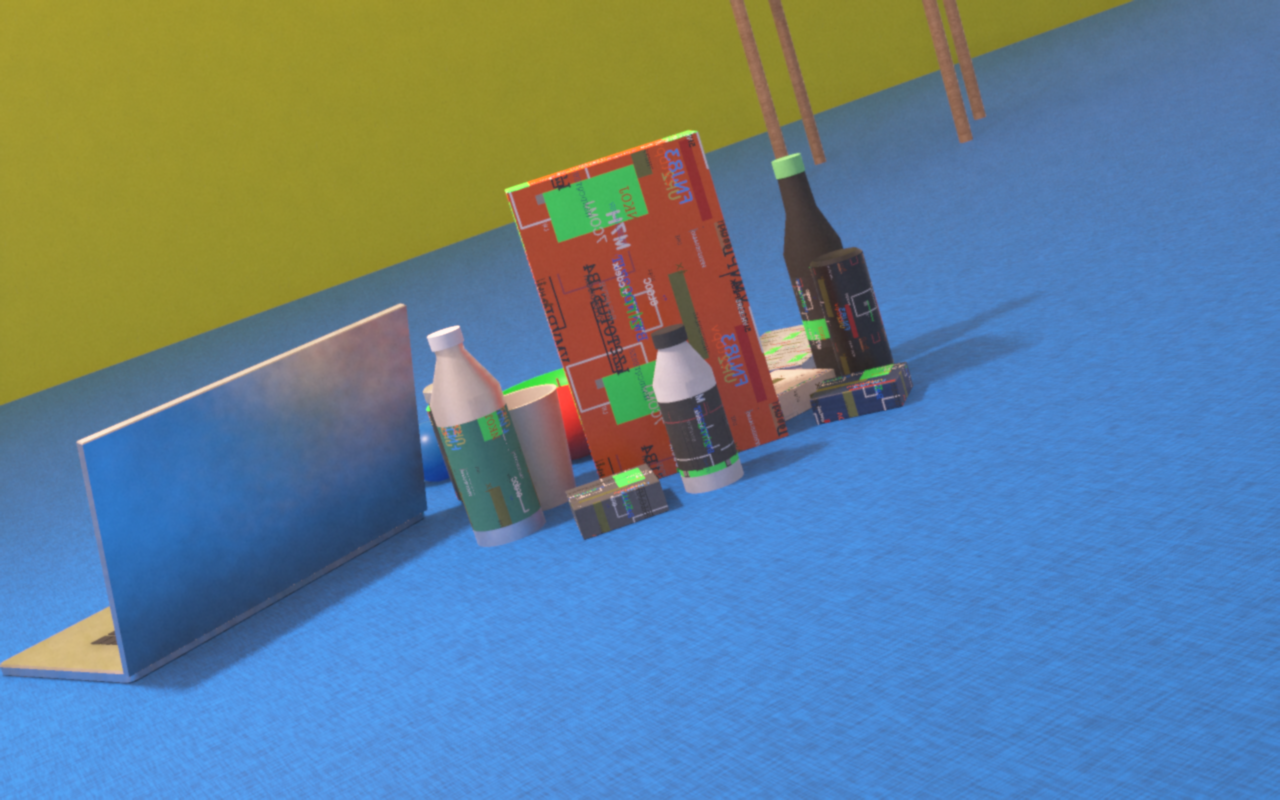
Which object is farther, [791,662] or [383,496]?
[383,496]

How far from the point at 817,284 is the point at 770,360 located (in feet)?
0.742

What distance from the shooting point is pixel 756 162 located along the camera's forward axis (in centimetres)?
432.6

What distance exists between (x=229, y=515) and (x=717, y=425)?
1.424 feet

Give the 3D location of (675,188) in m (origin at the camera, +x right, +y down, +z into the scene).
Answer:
(0.032, -0.189, 1.439)

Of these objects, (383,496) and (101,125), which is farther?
(101,125)

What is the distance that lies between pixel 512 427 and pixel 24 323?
3233 millimetres

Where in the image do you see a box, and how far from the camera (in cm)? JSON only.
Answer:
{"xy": [636, 281], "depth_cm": 145.0}

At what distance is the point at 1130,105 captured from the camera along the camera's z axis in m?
3.056

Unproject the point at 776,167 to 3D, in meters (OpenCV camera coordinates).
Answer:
(0.135, -0.230, 1.597)

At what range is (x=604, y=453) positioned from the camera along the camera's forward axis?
147.5cm

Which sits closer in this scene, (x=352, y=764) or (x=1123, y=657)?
(x=1123, y=657)

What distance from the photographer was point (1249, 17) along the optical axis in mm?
4005

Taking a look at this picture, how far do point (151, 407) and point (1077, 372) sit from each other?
7.395ft

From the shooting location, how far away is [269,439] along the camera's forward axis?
4.683ft

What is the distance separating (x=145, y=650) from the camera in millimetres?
1372

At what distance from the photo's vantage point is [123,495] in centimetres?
131.6

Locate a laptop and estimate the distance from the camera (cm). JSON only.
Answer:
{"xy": [242, 498], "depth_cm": 141.8}

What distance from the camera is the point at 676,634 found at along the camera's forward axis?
1.085 metres
